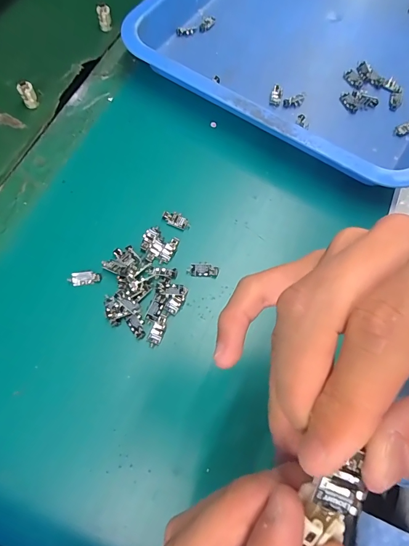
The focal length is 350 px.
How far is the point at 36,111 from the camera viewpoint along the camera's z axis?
0.372 metres

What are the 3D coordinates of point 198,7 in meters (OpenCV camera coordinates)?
(-0.008, -0.320, 0.424)

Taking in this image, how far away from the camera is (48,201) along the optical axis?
1.080 feet

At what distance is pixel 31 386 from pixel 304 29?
1.574 feet

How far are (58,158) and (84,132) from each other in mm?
39

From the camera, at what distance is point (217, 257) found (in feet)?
1.033

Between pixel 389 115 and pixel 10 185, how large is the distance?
0.394 meters

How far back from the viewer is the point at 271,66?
0.388m

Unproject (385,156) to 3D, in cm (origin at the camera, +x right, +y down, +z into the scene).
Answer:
(18.4, -11.8, 35.8)

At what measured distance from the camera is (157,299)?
292 mm

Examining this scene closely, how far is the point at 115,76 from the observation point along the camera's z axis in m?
0.391

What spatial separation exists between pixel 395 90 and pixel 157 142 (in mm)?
267

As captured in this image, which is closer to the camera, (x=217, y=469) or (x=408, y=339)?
(x=408, y=339)

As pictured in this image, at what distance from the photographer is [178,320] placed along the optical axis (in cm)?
29.0

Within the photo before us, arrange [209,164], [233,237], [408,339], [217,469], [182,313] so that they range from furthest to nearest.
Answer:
[209,164]
[233,237]
[182,313]
[217,469]
[408,339]

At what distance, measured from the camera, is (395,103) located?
0.381 metres

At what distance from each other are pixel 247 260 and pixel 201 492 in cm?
18.2

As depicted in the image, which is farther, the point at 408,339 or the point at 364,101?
the point at 364,101

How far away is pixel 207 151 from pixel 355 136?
0.154m

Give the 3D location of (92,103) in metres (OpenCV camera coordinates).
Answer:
(-0.119, -0.181, 0.376)

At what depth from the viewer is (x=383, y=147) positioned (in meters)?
0.362

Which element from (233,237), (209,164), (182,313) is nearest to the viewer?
(182,313)

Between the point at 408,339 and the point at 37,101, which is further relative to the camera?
the point at 37,101
